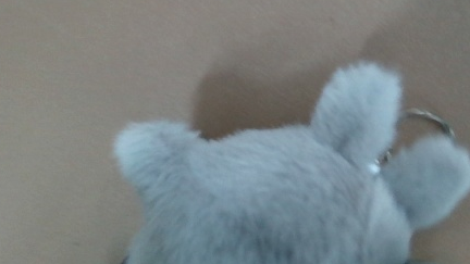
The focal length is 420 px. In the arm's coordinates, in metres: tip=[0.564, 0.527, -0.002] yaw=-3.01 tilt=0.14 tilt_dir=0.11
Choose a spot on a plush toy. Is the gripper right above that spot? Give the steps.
Plush toy: at (276, 220)
Where the gripper would land: (271, 231)
Gap right in the image ≈ 0.010 m
Gap up in the image ≈ 0.026 m
Image right, in the arm's axes = (cos(yaw), sin(yaw)) = (cos(-3.01), sin(-3.01)) = (-0.991, -0.131)
Image up, in the arm's axes = (-sin(yaw), cos(yaw)) = (0.131, -0.991)
Move = gap right × image right + gap up × image up = 0.010 × (-0.991, -0.131) + 0.026 × (0.131, -0.991) = (-0.007, -0.027) m
Goal = tip + move = (0.564, 0.527) + (-0.007, -0.027) = (0.557, 0.500) m
Distance to move = √((-0.007)² + (-0.027)²) = 0.028 m
Lined up (within 0.02 m)? 0.028 ≥ 0.02, so no
